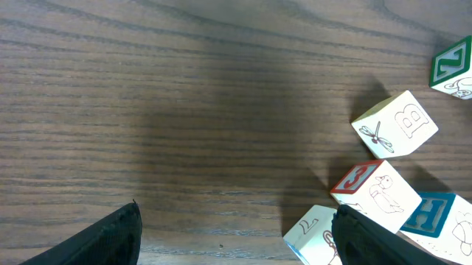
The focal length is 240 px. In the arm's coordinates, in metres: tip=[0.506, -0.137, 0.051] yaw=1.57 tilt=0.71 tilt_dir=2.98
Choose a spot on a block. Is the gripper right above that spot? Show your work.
Block: pixel (395, 126)
Where the gripper would land: (223, 207)
Gap right in the image ≈ 0.100 m
Gap up in the image ≈ 0.049 m
Image right, in the arm's axes = (cos(yaw), sin(yaw)) = (cos(1.57), sin(1.57)) = (0.001, 1.000)
Image up, in the arm's axes = (-sin(yaw), cos(yaw)) = (-1.000, 0.001)
Move = gap right × image right + gap up × image up = 0.100 × (0.001, 1.000) + 0.049 × (-1.000, 0.001) = (-0.049, 0.100) m
New position = tip + move = (0.506, -0.137) + (-0.049, 0.100) = (0.457, -0.037) m
Length of the move = √((-0.049)² + 0.100²) = 0.111 m
Lined up (within 0.02 m)? 0.111 ≥ 0.02, so no
